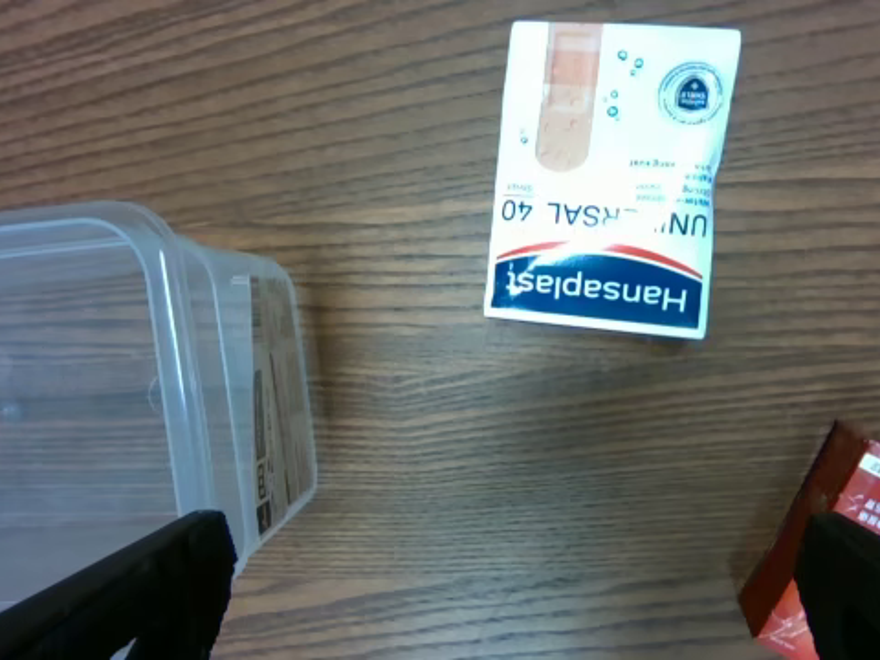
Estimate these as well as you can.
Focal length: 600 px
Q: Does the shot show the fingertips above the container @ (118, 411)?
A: no
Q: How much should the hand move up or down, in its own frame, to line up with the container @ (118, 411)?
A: 0.080 m down
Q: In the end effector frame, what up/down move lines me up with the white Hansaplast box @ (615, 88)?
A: 0.061 m up
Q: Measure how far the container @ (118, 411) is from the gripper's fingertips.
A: 0.257 m
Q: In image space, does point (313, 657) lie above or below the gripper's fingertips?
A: below
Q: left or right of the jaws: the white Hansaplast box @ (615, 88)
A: right
